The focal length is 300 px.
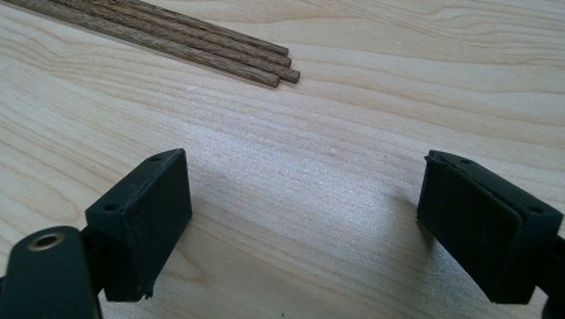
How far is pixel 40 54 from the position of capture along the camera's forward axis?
0.435 ft

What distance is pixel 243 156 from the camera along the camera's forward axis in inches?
4.37

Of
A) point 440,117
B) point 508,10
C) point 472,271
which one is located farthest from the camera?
point 508,10

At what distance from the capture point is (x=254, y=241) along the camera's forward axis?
0.097 meters

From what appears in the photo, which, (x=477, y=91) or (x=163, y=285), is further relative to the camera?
(x=477, y=91)

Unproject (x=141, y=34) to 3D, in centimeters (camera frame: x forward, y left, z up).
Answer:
(13.5, 6.4, 5.7)

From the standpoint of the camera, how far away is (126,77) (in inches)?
5.01

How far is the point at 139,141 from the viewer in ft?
0.371

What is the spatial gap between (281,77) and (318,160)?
4.1cm

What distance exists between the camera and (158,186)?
7.1cm

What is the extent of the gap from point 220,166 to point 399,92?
0.263ft

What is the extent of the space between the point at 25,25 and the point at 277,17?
4.77 inches

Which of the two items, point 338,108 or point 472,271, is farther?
point 338,108

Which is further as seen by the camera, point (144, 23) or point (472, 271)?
point (144, 23)

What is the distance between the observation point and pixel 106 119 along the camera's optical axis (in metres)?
0.117

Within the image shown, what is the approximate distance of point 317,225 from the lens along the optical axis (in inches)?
3.93

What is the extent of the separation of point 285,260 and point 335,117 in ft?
0.192

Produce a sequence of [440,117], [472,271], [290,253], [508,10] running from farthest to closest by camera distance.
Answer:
1. [508,10]
2. [440,117]
3. [290,253]
4. [472,271]

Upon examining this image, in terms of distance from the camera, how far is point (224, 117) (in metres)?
0.119

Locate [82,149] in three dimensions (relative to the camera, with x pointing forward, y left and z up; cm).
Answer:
(11.1, 7.5, 0.4)

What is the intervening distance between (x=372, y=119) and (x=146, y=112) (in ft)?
0.298

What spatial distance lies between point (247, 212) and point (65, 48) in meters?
0.117

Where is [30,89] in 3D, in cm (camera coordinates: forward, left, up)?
(12.4, 10.6, 2.9)
